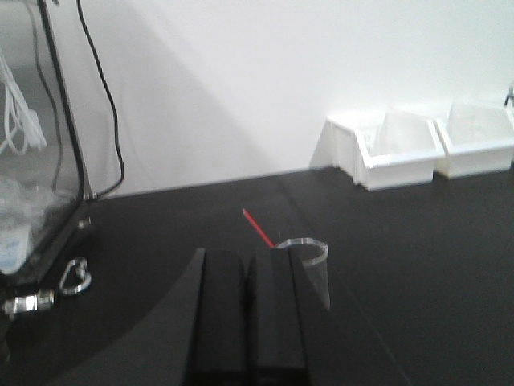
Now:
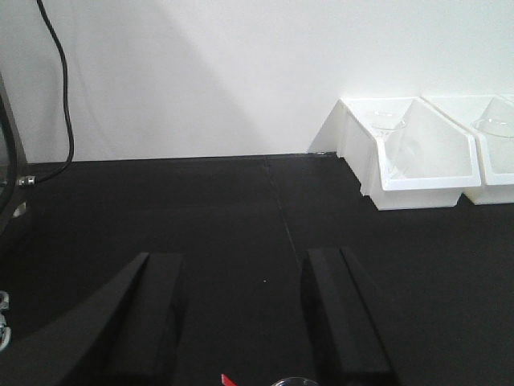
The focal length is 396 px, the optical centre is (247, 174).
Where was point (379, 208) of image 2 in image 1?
[369, 190]
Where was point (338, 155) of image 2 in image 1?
[334, 166]
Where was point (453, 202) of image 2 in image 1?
[427, 176]
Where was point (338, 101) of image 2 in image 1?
[326, 120]
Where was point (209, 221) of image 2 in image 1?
[232, 210]
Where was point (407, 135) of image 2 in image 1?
[387, 139]
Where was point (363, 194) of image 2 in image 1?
[355, 183]
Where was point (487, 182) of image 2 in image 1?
[450, 152]
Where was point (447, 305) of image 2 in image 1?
[425, 229]
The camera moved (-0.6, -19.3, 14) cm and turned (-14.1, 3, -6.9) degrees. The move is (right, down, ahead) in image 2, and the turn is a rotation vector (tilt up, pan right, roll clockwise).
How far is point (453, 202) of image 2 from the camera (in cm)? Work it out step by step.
Match in image 1: (427, 176)
Lens distortion: small
Without the rotation = (427, 176) rotated by (14.1, -3, 6.9) degrees = (411, 99)
Parallax in y = 99 - 202 = -103 px
Pixels from centre = 99 - 174 = -75 px
Depth = (focal length · move down - pixels from centre · move ahead) / parallax = (396 · (-19.3) - (-75) · 14) / (-103) = (-7642.8 - (-1050)) / (-103) = -6592.8 / (-103) = 64.0 cm
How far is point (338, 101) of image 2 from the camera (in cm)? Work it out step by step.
Match in image 1: (326, 120)
Lens distortion: small
Without the rotation = (326, 120) rotated by (14.1, -3, 6.9) degrees = (321, 26)
Parallax in y = 26 - 101 = -75 px
Pixels from centre = 26 - 174 = -148 px
Depth = (focal length · move down - pixels from centre · move ahead) / parallax = (396 · (-19.3) - (-148) · 14) / (-75) = (-7642.8 - (-2072)) / (-75) = -5570.8 / (-75) = 74.3 cm
